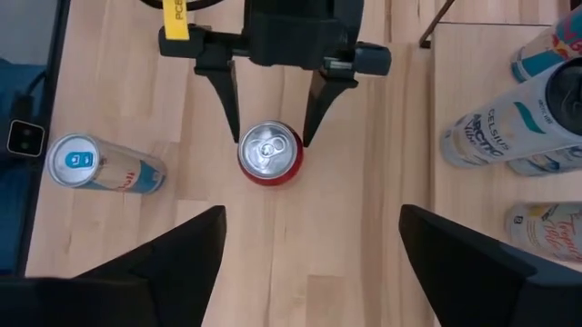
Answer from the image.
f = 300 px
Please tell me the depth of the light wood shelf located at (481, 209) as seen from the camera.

13.0 in

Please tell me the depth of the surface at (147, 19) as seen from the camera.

17.0 in

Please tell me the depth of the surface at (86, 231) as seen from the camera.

15.5 in

